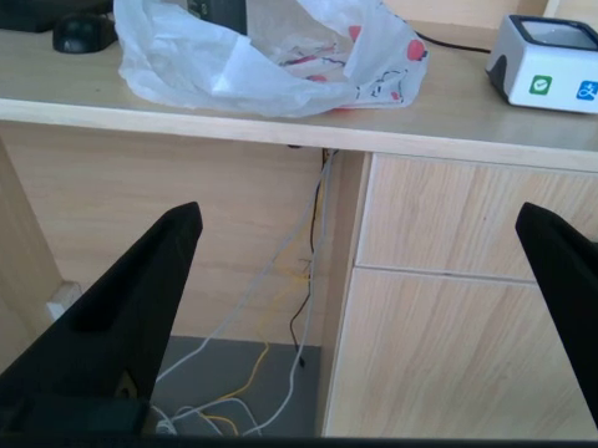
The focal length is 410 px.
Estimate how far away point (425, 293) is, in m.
0.449
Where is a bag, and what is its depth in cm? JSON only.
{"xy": [330, 55], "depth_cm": 46.1}
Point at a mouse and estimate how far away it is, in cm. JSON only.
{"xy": [85, 35], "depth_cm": 41.8}
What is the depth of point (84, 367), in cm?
7.0
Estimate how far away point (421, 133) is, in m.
0.333
